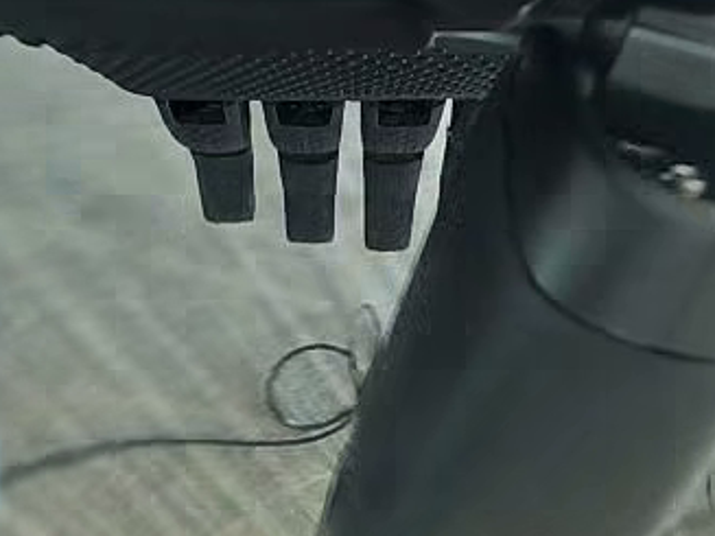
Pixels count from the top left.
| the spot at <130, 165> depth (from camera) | 578 mm |
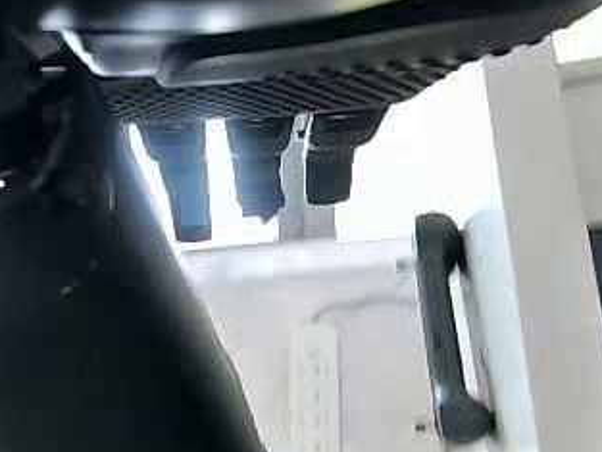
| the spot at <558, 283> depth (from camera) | 347 mm |
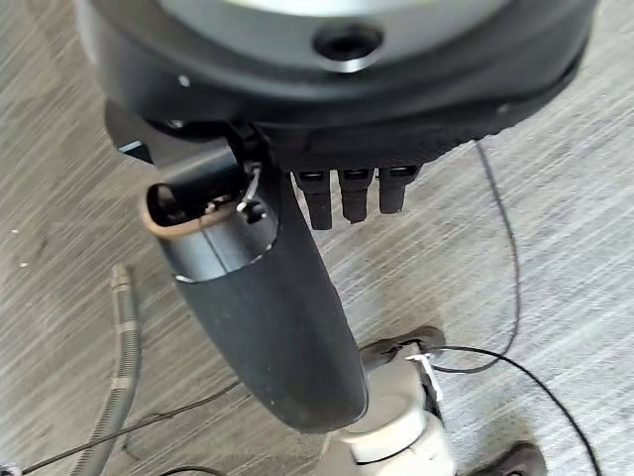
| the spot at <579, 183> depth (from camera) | 499 mm |
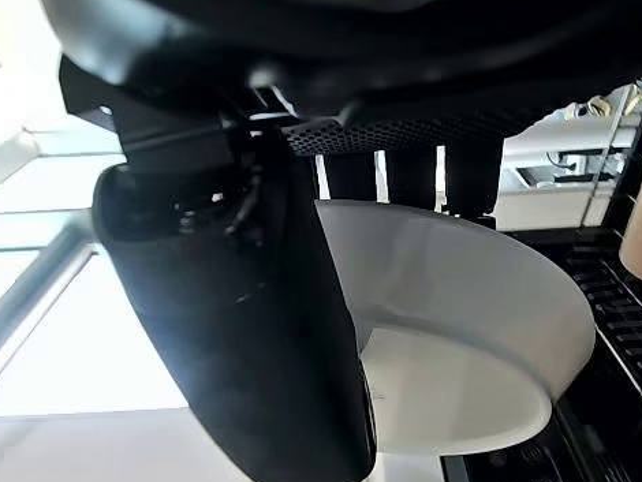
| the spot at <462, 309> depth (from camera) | 108 mm |
